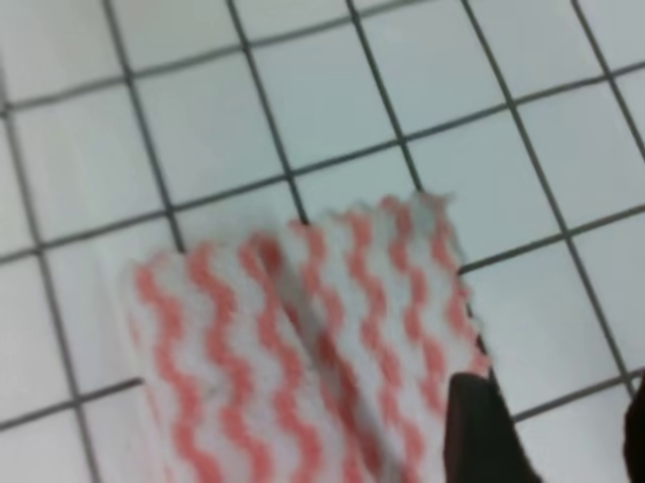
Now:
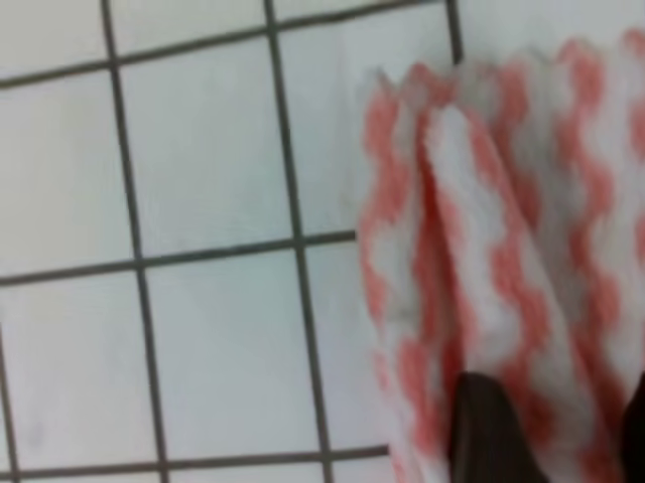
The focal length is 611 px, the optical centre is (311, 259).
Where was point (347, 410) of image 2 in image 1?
out of view
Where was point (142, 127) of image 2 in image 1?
out of view
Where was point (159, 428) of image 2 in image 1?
out of view
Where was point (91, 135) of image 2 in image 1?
out of view
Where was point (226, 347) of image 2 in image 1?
out of view
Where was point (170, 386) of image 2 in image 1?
out of view
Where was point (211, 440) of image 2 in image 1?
out of view
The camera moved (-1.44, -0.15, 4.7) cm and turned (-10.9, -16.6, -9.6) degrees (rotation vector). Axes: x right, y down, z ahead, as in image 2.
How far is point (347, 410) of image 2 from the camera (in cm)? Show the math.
In image 1: out of view, so can't triangulate
Depth ≈ 16.0 cm
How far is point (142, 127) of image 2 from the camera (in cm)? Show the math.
In image 1: out of view, so can't triangulate
Depth ≈ 16.7 cm
